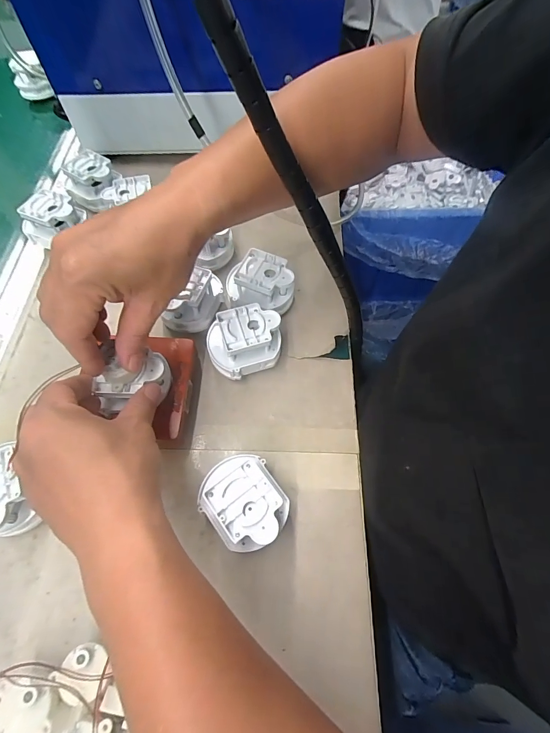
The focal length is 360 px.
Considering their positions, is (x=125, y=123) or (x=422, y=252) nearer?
(x=125, y=123)

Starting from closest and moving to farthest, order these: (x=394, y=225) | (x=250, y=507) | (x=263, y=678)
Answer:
(x=263, y=678) → (x=250, y=507) → (x=394, y=225)

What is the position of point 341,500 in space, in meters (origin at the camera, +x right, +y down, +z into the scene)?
(0.057, 0.114, 0.304)

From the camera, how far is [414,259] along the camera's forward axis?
77.1 centimetres

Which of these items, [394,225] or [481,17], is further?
[394,225]

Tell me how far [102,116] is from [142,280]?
343mm

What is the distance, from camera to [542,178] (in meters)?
0.200

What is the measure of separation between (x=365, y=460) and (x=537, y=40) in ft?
1.000

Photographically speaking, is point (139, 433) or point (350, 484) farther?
point (350, 484)

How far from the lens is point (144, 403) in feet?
0.883

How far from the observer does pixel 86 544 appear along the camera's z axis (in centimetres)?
19.1

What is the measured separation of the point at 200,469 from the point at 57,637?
15.1 centimetres

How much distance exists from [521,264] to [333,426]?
0.196 m

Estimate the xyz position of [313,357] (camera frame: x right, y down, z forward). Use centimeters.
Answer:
(4.0, -0.9, 36.4)

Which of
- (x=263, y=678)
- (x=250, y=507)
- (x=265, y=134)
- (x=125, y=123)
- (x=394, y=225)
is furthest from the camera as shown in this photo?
(x=394, y=225)

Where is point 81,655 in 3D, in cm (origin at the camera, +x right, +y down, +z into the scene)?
(-12.6, 18.7, 23.1)

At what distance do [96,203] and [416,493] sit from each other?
46.8 centimetres

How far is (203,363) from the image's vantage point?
0.367 m

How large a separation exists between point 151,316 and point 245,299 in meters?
0.134

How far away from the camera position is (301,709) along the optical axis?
17.8 cm

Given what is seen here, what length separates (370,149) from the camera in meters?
0.300

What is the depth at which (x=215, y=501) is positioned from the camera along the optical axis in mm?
258

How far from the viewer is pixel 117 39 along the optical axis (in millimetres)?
471
